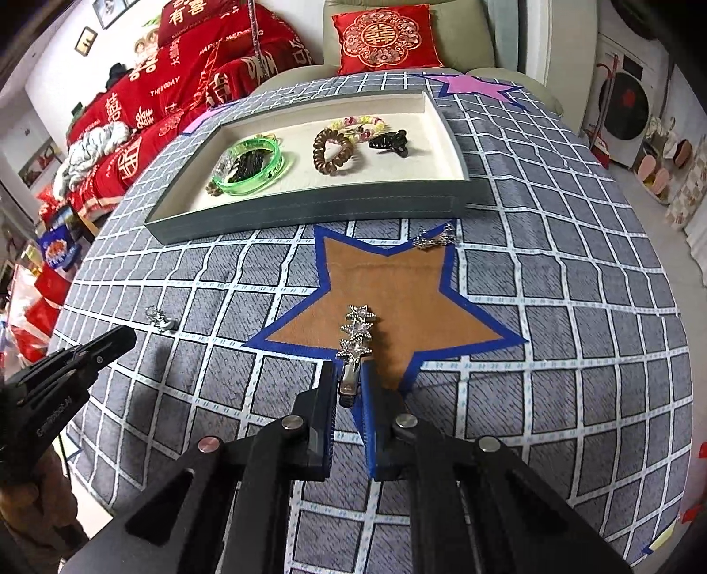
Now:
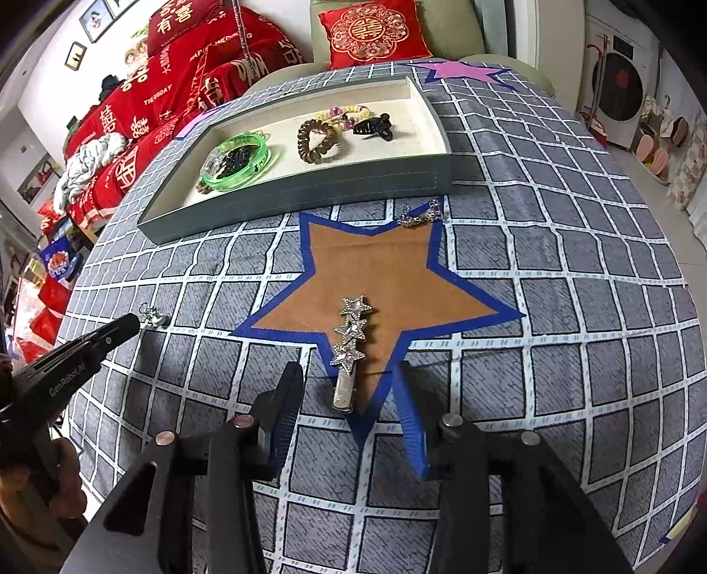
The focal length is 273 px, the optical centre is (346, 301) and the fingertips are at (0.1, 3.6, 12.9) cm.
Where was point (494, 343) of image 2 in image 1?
[499, 366]
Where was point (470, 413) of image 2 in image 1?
[474, 430]
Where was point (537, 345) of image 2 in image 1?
[537, 370]
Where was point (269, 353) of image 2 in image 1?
[283, 366]
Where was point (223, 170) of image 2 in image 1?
[234, 173]
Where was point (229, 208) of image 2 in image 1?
[243, 216]
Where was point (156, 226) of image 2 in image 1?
[164, 226]
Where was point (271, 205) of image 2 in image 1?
[285, 216]
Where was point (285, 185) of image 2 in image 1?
[302, 198]
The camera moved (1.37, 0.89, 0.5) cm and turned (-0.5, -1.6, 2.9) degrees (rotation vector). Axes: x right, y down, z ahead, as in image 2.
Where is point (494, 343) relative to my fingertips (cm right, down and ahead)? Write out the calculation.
In image 1: (499, 366)
Lens distortion: too large to triangulate
Estimated depth ≈ 12.2 cm
Right of the camera ≈ 7.5 cm
Down from the camera ≈ 2.1 cm
Offset = (right, down, depth) - fingertips = (7.5, 2.1, 12.2) - (0.1, 3.6, 12.9) = (7.4, -1.5, -0.7) cm
Between the fingers? no
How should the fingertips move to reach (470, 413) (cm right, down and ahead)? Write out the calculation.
In image 1: (474, 430)
Lens distortion: too large to triangulate
Estimated depth ≈ 11.0 cm
Right of the camera ≈ 5.8 cm
Down from the camera ≈ 5.2 cm
Offset = (right, down, depth) - fingertips = (5.8, 5.2, 11.0) - (0.1, 3.6, 12.9) = (5.7, 1.6, -1.9) cm
Between the fingers? no
